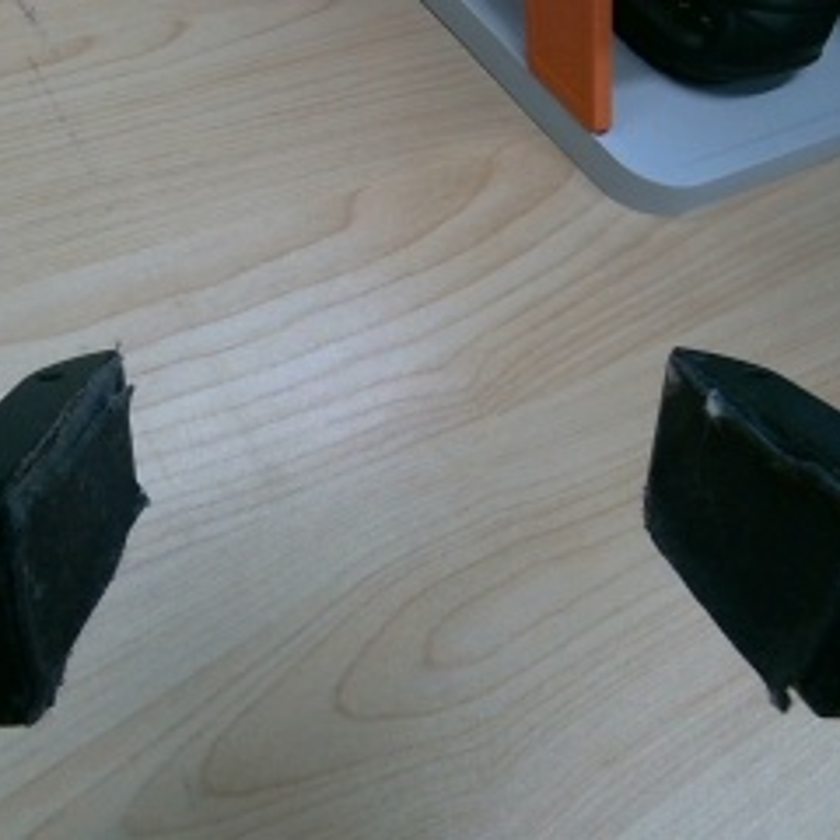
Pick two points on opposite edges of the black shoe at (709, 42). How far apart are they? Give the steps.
Actual size ≈ 6.9 cm
Edges: (628, 42), (824, 42)
Size in pixels = 824 − 628 = 196 px
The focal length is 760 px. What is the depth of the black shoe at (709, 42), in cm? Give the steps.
Depth = focal length × actual size ÷ size in pixels = 760 × 6.9 ÷ 196 = 26.8 cm
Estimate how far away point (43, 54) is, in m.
0.25
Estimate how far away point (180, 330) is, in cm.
19.7
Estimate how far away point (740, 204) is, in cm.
25.5
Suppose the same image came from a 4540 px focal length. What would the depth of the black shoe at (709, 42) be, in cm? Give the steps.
Depth = focal length × actual size ÷ size in pixels = 4540 × 6.9 ÷ 196 = 159.8 cm
